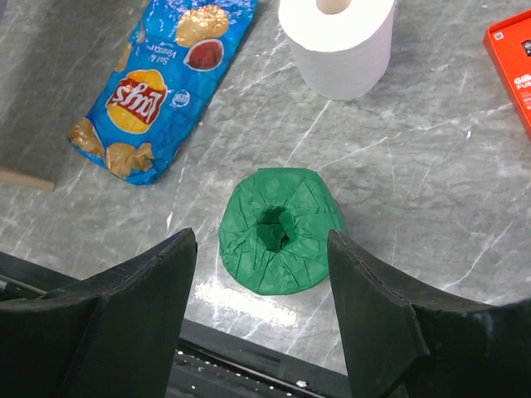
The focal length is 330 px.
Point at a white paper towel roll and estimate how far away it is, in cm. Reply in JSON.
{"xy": [338, 37], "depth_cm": 30.2}
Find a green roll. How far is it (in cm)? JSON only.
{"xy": [283, 211], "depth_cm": 28.2}
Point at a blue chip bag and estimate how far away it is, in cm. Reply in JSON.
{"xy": [181, 47], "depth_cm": 46.0}
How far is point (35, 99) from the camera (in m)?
0.568
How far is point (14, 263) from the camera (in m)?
0.519
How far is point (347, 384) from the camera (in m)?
0.344
